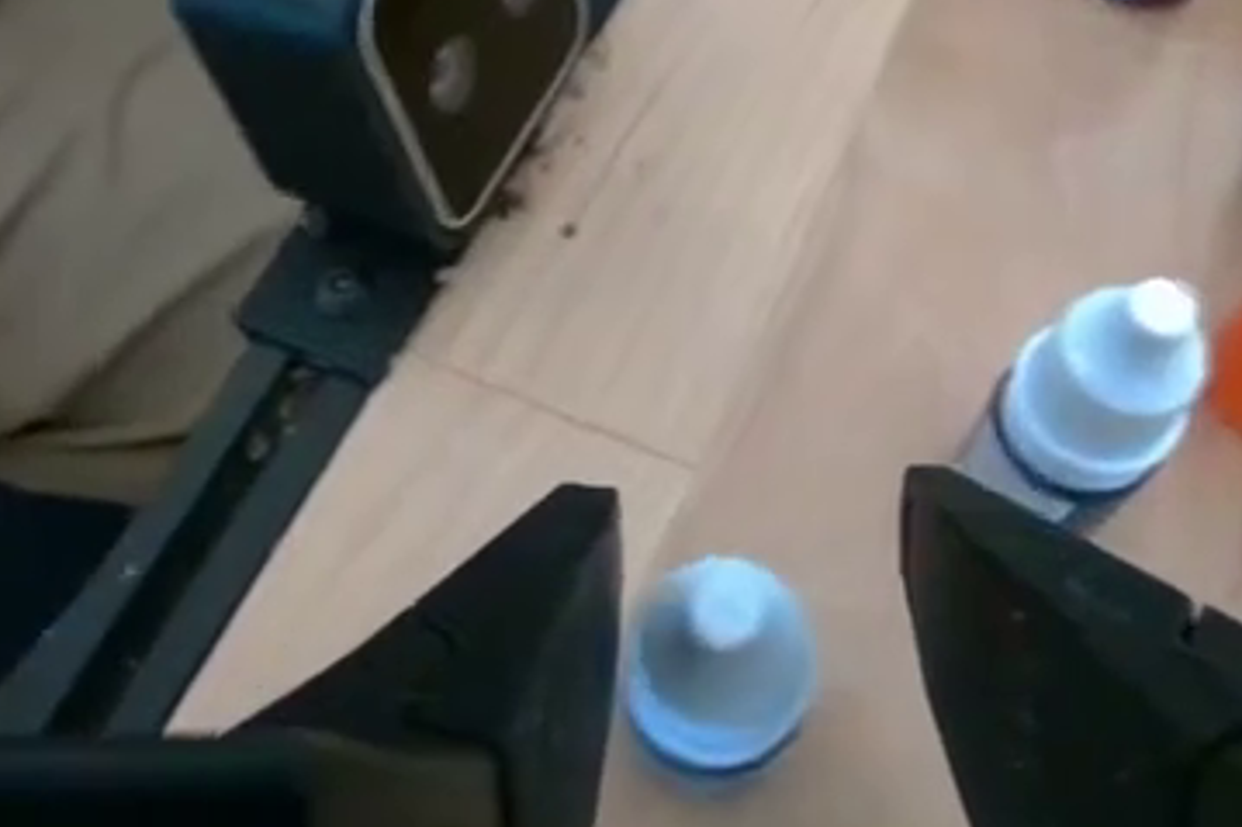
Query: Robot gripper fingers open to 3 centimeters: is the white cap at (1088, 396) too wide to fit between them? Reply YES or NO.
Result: NO
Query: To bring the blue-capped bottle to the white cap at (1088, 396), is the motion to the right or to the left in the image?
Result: right
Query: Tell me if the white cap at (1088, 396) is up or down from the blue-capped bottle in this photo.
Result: up
